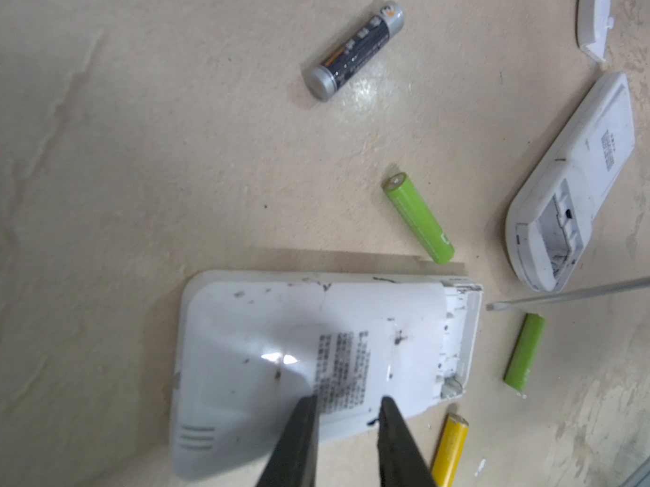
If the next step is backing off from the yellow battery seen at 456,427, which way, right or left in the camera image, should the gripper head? left
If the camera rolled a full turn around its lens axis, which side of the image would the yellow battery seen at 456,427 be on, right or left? right
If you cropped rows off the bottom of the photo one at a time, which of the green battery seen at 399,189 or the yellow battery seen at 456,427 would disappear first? the yellow battery
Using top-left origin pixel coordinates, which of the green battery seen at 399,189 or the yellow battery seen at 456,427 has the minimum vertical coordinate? the green battery
